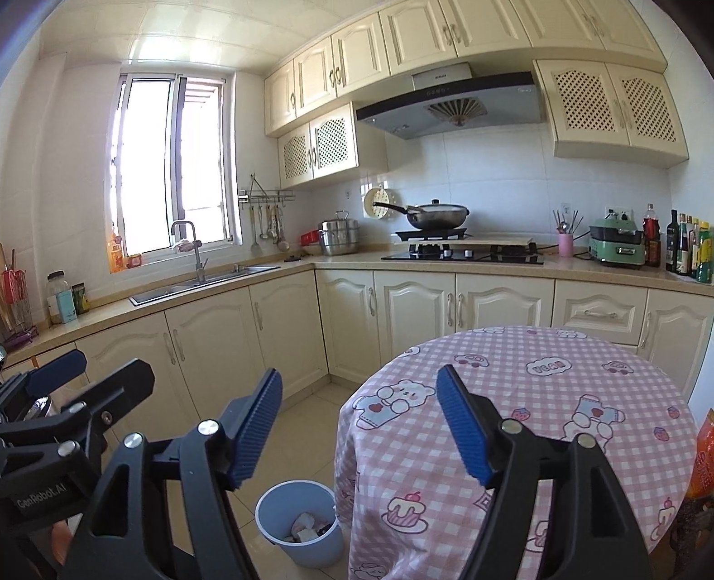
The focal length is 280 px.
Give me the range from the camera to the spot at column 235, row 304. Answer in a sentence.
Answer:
Seen from the camera, the spot at column 235, row 304 lies at a depth of 1.19 m.
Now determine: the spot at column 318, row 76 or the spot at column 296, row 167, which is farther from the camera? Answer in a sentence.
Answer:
Between the spot at column 318, row 76 and the spot at column 296, row 167, the one lying at greater depth is the spot at column 296, row 167.
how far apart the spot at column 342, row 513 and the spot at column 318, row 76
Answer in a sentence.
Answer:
In the real scene, the spot at column 342, row 513 and the spot at column 318, row 76 are separated by 2.08 m, point to point.
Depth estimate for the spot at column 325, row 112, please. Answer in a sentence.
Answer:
From where the picture was taken, the spot at column 325, row 112 is about 1.55 m away.
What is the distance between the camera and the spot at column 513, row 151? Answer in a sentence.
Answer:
From where the picture was taken, the spot at column 513, row 151 is about 1.24 m away.
